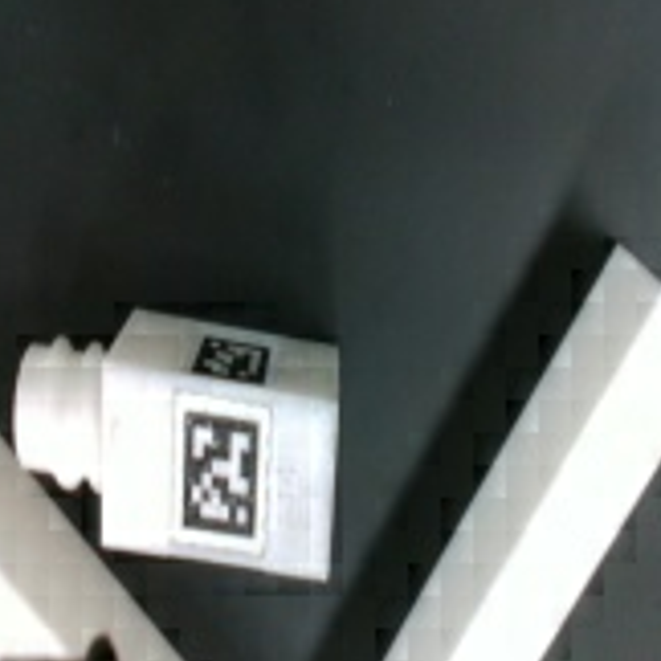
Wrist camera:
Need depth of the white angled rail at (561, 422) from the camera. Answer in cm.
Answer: 18.3 cm
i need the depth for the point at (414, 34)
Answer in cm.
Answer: 18.5 cm
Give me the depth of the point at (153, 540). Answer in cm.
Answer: 17.7 cm
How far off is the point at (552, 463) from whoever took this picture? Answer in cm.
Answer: 17.8 cm
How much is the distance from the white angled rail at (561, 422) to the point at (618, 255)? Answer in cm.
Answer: 3.5 cm
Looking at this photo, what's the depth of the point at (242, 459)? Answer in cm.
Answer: 17.4 cm
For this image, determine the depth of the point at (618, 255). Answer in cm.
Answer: 19.2 cm
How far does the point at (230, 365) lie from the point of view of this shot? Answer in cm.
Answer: 18.1 cm
